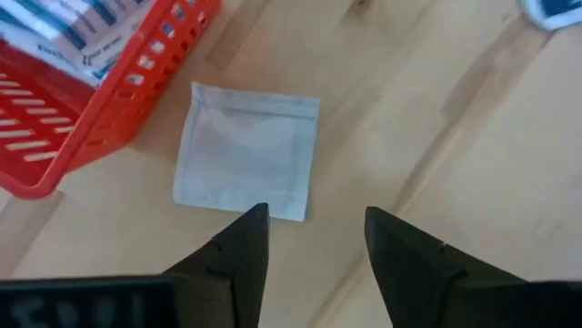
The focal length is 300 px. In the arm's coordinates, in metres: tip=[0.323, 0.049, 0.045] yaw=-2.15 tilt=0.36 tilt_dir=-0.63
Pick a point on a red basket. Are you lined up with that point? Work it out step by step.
Red basket: at (47, 147)
Going straight down, the gripper lands at: (312, 205)
Offset right in the picture: about -0.106 m
Offset up in the picture: about 0.027 m
Picture right, in the arm's axes = (cos(yaw), sin(yaw)) = (cos(-2.15), sin(-2.15)) = (-0.547, -0.837)
Picture up, in the arm's axes = (-sin(yaw), cos(yaw)) = (0.837, -0.547)
Move = offset right * picture right + offset up * picture up = -0.106 * (-0.547, -0.837) + 0.027 * (0.837, -0.547) = (0.081, 0.074) m
Goal = tip + move = (0.323, 0.049) + (0.081, 0.074) = (0.404, 0.123) m
Distance to move = sqrt(0.081^2 + 0.074^2) = 0.110 m
Lined up (within 0.02 m)? 0.110 >= 0.02, so no
